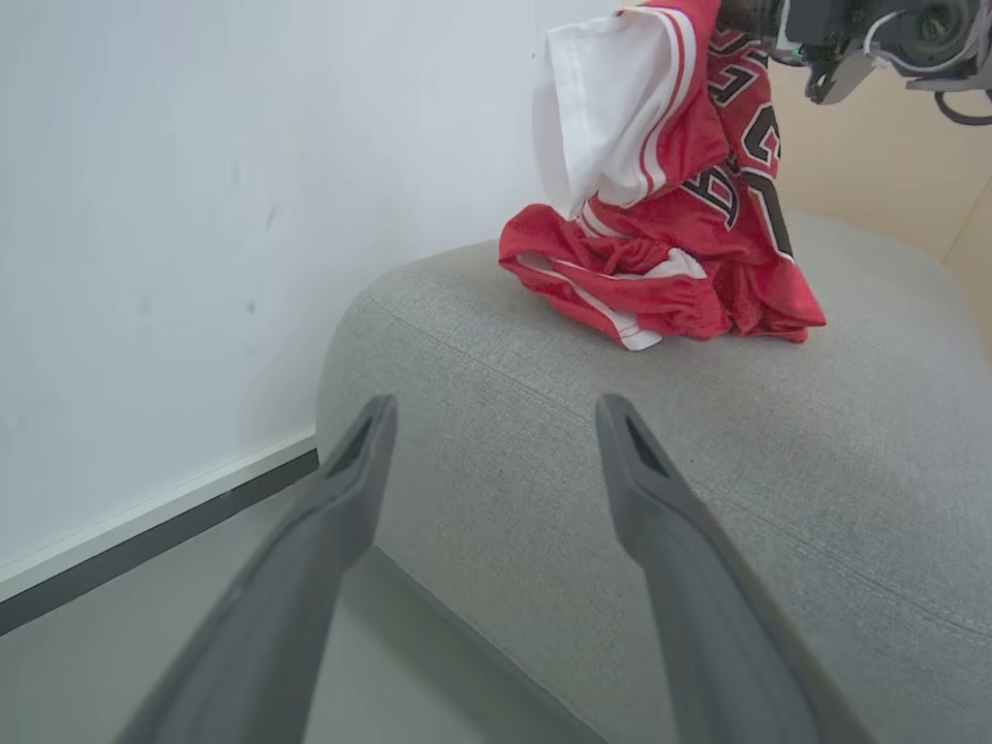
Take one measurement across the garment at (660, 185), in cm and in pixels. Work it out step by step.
Physical span: about 17.8 cm
Opposite edges: (515, 217), (779, 160)
Span in the image = sqrt((779 - 515)^2 + (217 - 160)^2) = 270 px
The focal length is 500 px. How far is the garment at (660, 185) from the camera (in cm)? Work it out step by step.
Distance = focal length * physical span / span in the image = 500 * 17.8 / 270 = 33.0 cm
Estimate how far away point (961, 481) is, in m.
0.297
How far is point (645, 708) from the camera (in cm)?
32.2
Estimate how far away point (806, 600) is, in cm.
26.4
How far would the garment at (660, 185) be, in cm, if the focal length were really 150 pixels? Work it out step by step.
Distance = focal length * physical span / span in the image = 150 * 17.8 / 270 = 9.9 cm
